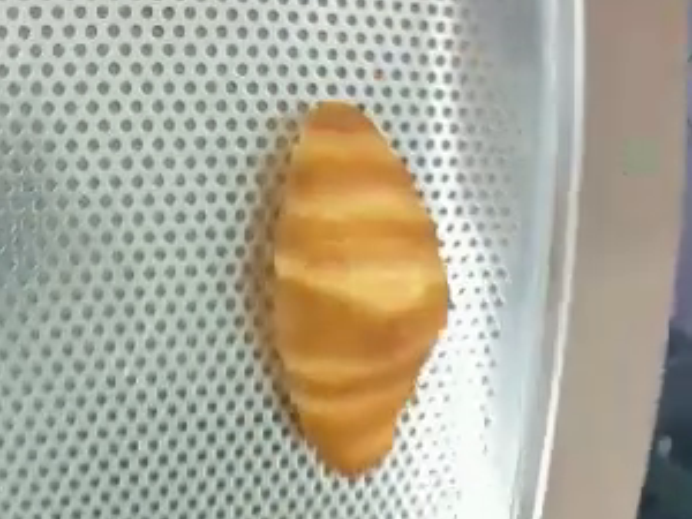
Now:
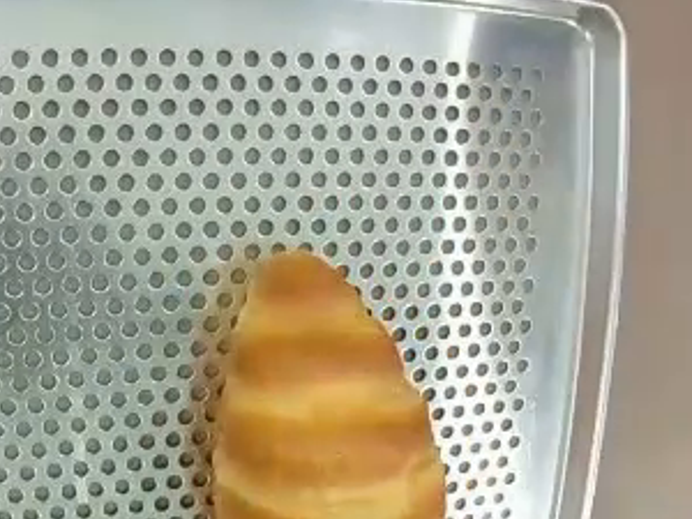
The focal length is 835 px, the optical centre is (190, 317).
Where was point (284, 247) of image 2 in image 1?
[322, 106]
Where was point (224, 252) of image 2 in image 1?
[278, 108]
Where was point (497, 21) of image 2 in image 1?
out of view
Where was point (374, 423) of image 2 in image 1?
[399, 227]
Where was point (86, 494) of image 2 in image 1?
[169, 296]
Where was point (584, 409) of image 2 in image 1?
[555, 251]
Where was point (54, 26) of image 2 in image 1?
out of view
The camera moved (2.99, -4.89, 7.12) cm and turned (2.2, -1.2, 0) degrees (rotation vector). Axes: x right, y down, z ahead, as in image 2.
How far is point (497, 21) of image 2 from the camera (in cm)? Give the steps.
Same point in image 1: out of view, so can't triangulate
Depth by eye ~ 24.0 cm
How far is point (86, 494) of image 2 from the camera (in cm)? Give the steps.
Same point in image 1: (169, 296)
Lens distortion: small
Corrected for the turn = (169, 296) rotated by (-2.2, 1.2, 0) degrees = (186, 328)
Shift in y = 328 - 494 = -166 px
Pixels from centre = 328 - 317 = 11 px
Depth = (focal length * move down - pixels from centre * move ahead) / shift = (835 * (-4.89) - 11 * 7.12) / (-166) = (-4083.15 - 78.32) / (-166) = -4161.47 / (-166) = 25.1 cm
